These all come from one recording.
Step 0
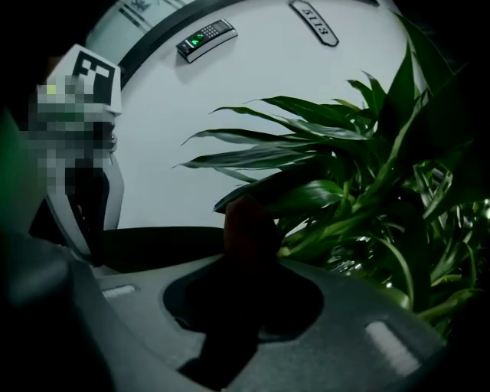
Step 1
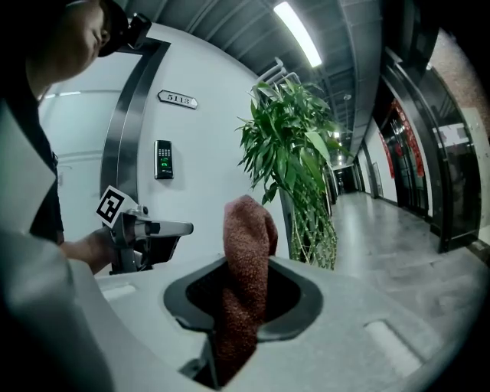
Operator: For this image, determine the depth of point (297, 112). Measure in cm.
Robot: about 49.3 cm
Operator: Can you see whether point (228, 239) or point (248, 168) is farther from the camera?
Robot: point (248, 168)
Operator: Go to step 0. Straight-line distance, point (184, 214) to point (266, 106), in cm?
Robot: about 47.4 cm
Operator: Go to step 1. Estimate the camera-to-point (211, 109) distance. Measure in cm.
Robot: about 70.6 cm
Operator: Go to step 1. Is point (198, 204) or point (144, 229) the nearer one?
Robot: point (144, 229)
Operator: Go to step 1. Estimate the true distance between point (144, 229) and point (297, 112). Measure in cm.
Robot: about 74.1 cm
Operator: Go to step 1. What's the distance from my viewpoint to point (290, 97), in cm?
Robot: about 45.7 cm
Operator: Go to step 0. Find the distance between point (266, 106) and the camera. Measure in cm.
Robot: about 30.8 cm
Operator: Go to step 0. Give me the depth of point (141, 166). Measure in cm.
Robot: about 35.5 cm
